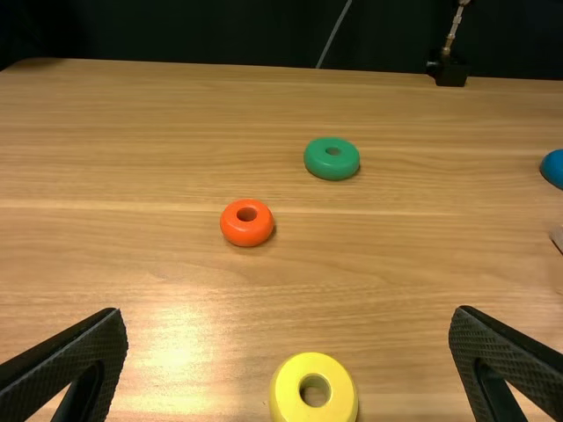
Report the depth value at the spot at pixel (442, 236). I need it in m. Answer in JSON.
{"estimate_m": 0.297}

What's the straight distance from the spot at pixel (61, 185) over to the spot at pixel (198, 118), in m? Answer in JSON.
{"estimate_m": 0.176}

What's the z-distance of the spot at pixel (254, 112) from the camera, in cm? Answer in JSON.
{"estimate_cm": 44.7}

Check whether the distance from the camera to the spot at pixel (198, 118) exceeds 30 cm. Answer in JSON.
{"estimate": true}

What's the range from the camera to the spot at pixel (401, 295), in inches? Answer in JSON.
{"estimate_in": 9.9}

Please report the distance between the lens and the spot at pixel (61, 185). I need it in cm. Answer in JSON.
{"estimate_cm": 32.3}

